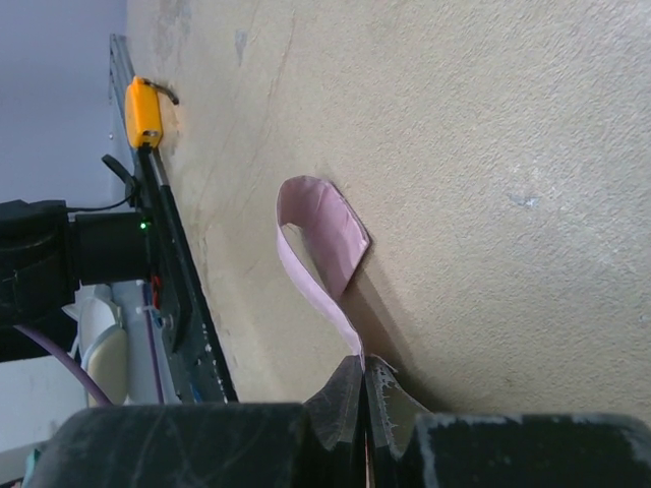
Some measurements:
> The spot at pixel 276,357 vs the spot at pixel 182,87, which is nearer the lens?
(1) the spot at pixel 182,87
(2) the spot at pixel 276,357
2
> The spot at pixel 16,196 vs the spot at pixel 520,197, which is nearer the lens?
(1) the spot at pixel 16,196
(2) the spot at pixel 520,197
2
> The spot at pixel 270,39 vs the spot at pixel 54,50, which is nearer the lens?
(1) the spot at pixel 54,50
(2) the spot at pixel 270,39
2
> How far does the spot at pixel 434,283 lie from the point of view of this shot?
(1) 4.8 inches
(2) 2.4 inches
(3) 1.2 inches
1
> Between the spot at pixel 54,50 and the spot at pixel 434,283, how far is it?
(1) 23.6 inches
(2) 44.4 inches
1
